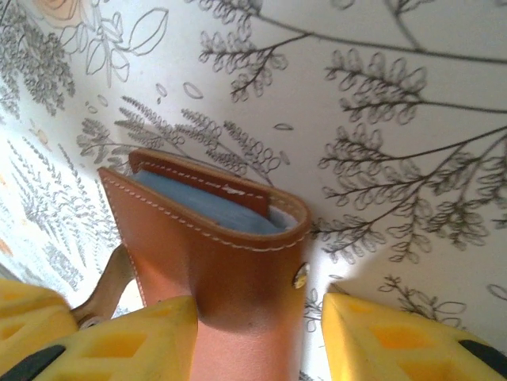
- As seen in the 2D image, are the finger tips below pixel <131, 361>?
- No.
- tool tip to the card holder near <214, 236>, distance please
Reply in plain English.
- The distance from the fingertips to the card holder near <214, 236> is 34 millimetres.
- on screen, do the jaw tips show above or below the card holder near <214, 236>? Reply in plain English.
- The jaw tips appear below the card holder near <214, 236> in the 2D image.
